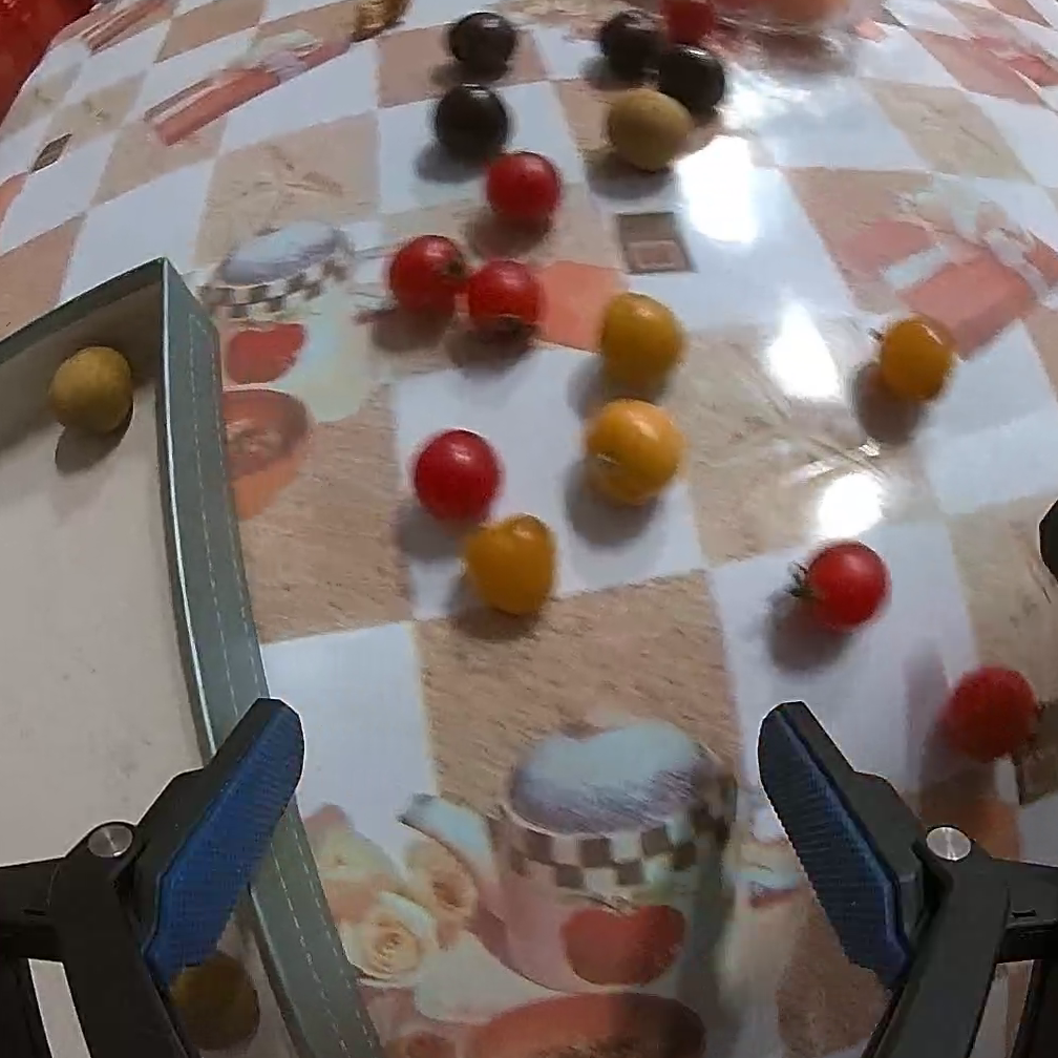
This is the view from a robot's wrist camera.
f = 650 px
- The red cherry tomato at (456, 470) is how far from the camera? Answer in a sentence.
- Seen from the camera, the red cherry tomato at (456, 470) lies at a depth of 5.3 inches.
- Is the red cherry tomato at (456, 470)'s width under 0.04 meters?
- yep
